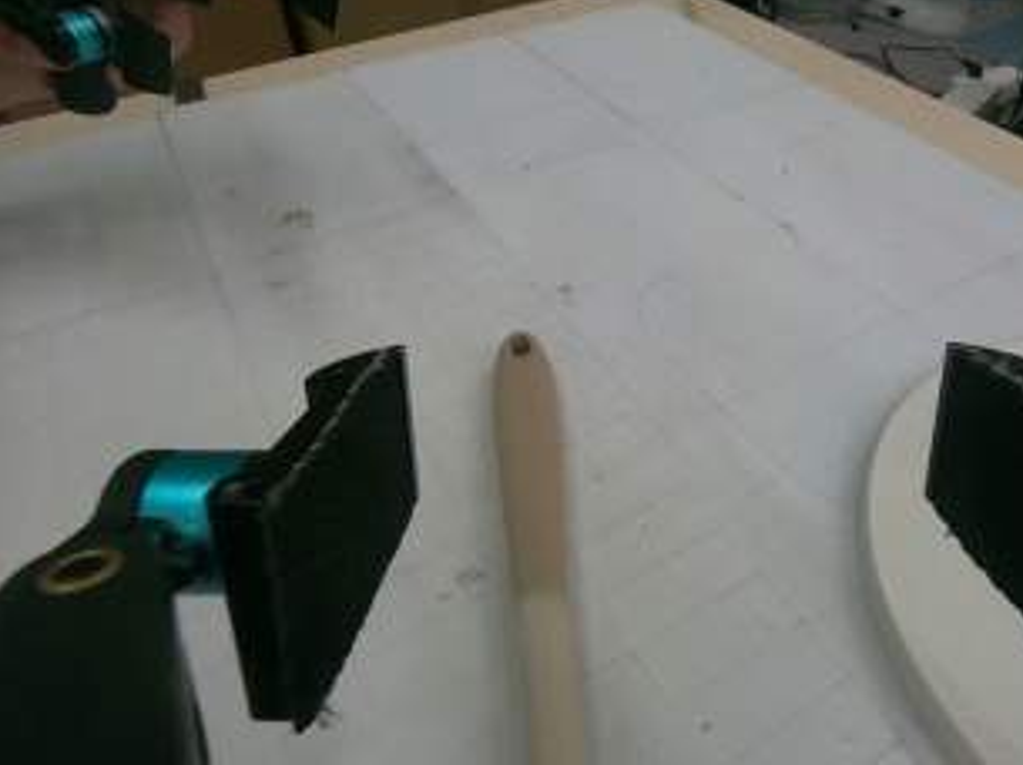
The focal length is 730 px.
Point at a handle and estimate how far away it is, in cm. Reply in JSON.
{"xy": [534, 515], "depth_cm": 23.2}
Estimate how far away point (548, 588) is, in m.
0.218
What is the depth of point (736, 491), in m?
0.253
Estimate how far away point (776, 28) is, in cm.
60.8
